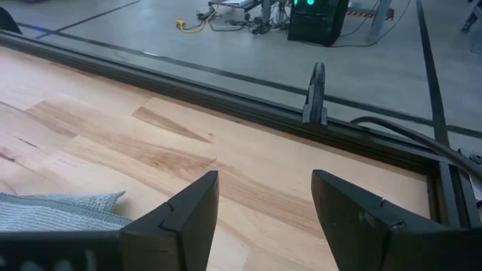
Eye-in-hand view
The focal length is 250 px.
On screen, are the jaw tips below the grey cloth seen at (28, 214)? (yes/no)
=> No.
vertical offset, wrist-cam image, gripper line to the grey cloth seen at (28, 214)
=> 5.5 centimeters down.
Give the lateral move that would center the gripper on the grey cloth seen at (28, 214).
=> 16.0 centimeters left.
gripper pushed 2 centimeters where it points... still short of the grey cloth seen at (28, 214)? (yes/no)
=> Yes.
